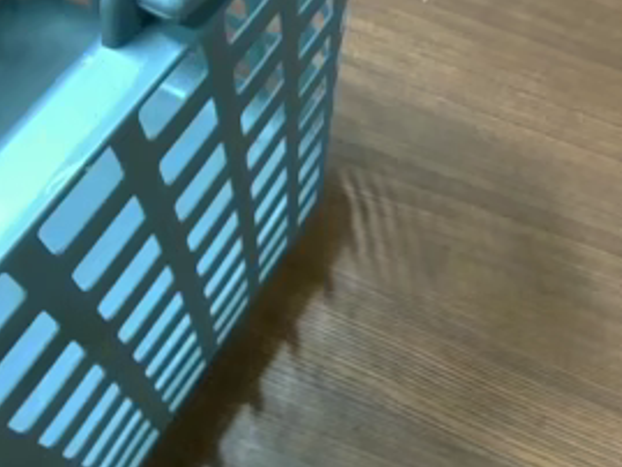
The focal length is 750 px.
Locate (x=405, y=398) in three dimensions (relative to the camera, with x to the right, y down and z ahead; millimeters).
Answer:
(51, 89, 398)

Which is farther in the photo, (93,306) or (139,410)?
(139,410)

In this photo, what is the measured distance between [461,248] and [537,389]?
0.310 ft

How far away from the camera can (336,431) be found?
0.393m

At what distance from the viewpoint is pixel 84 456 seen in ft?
0.888

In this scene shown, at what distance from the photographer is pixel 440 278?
428mm

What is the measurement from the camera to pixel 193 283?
28.7 centimetres

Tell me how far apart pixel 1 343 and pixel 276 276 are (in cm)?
25.6

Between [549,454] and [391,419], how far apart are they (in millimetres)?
86

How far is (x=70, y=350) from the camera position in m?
0.220

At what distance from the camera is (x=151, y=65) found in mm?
161

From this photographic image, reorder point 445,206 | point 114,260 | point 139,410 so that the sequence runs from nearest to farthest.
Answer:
1. point 114,260
2. point 139,410
3. point 445,206

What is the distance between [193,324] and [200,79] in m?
0.132

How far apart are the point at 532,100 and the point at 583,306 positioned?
0.487 feet

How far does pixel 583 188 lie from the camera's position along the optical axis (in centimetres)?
45.1

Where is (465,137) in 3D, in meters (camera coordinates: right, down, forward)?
(0.099, -0.061, 0.473)

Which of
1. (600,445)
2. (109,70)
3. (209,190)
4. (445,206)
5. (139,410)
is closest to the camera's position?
(109,70)

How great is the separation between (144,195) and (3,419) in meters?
0.066

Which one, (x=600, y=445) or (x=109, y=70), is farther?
(x=600, y=445)

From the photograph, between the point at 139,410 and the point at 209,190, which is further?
the point at 139,410

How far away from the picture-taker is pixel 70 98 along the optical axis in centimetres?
15.7

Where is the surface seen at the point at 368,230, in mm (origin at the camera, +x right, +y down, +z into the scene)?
(35, -2, 446)

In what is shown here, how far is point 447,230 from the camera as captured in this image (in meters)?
0.443
